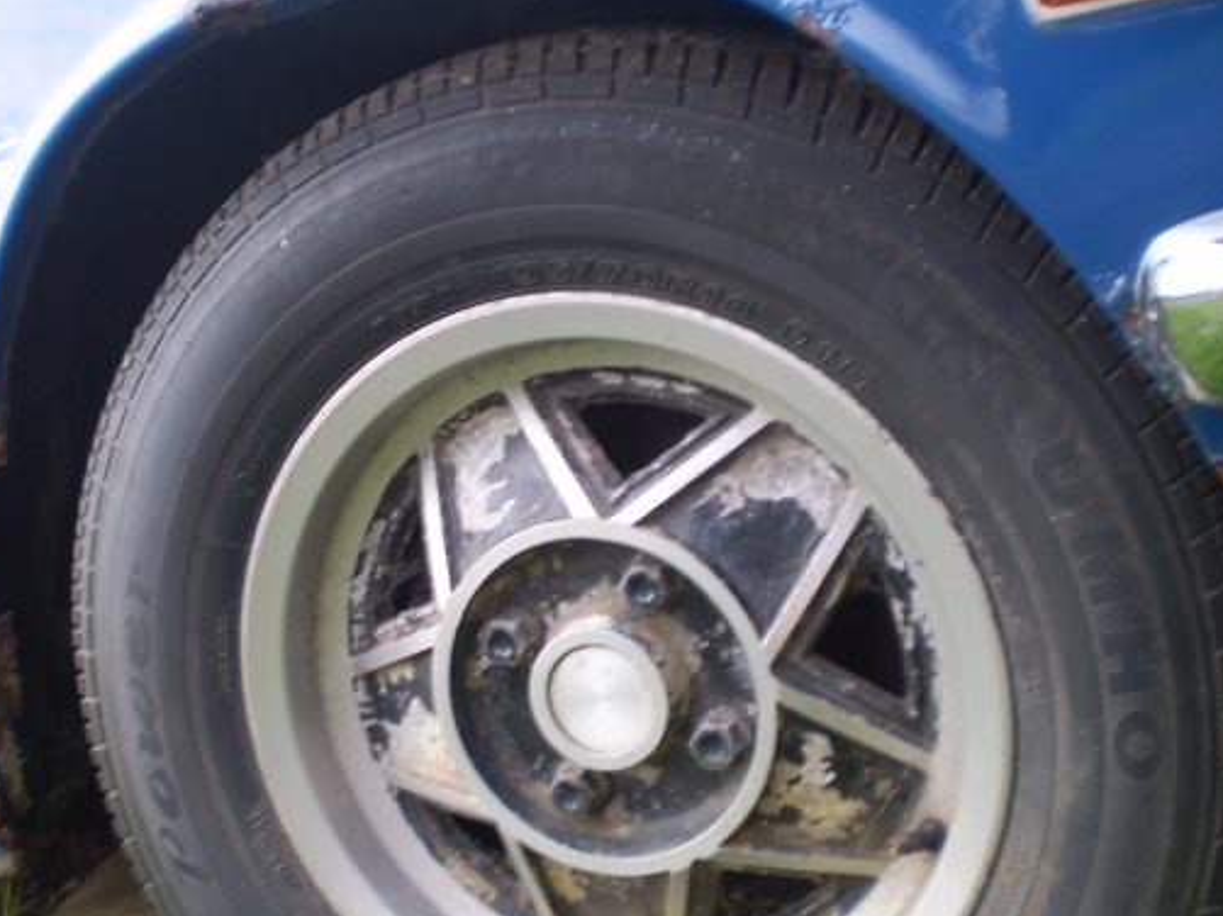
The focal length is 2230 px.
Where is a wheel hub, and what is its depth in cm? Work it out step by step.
Pixel: (605, 697)
Endpoints: (505, 544), (707, 853)
Span in pixels = sqrt((707 - 505)**2 + (853 - 544)**2) = 369 px
Real span ~ 18.6 cm
Distance = focal length * real span / span in pixels = 2230 * 18.6 / 369 = 112.4 cm
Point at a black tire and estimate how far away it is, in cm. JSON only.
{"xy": [846, 305], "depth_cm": 102.1}
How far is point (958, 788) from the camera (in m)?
1.07
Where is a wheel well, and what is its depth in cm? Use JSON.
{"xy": [132, 259], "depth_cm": 125.0}
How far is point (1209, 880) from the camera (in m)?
1.01
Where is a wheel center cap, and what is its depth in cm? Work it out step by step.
Pixel: (598, 695)
Endpoints: (561, 632), (637, 763)
Span in pixels = sqrt((637 - 561)**2 + (763 - 632)**2) = 151 px
Real span ~ 7.6 cm
Distance = focal length * real span / span in pixels = 2230 * 7.6 / 151 = 112.2 cm
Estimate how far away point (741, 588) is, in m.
1.09
